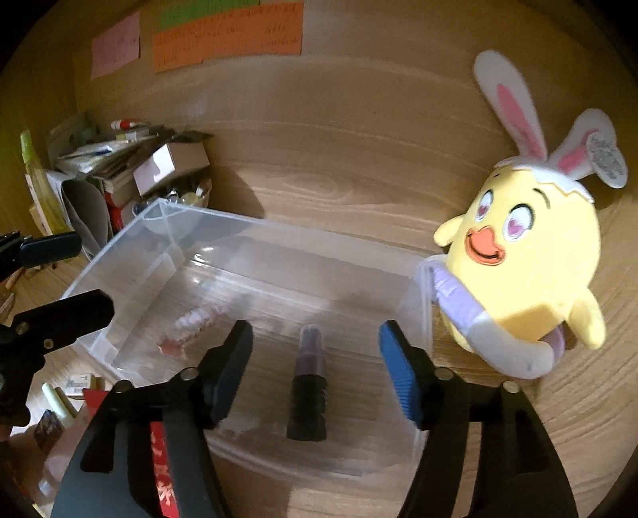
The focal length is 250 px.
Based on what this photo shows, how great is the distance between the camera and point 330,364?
19.1cm

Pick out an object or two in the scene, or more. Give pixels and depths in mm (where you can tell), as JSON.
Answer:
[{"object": "spray bottle", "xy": [309, 383], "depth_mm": 151}, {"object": "red packet", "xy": [164, 470]}]

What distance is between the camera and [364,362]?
193 millimetres

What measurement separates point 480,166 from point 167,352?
0.358 metres

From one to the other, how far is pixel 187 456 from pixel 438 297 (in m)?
0.180

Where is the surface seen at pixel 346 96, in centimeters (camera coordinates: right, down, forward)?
(3.2, -16.7, 20.2)

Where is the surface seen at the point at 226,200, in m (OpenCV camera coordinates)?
(-0.122, -0.090, 0.319)

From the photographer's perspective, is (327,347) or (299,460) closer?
(299,460)

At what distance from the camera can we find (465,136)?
0.192 m

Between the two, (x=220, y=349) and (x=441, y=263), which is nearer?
(x=220, y=349)

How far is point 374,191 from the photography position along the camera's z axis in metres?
0.267

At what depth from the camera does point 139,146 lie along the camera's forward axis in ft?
0.699

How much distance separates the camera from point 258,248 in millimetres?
214

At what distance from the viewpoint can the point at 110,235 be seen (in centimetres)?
25.0

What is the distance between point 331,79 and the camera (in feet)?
0.631

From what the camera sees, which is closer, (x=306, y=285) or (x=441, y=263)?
(x=441, y=263)

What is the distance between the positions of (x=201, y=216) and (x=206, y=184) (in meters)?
0.089

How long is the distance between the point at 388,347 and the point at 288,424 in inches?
3.61
